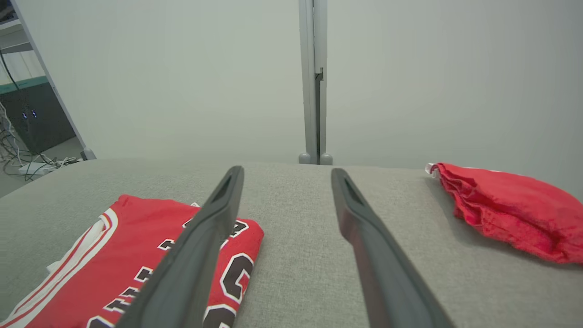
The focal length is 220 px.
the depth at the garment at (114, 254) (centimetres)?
21
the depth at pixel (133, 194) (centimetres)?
38
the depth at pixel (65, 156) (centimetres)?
144
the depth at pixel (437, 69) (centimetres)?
54
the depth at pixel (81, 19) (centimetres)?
68
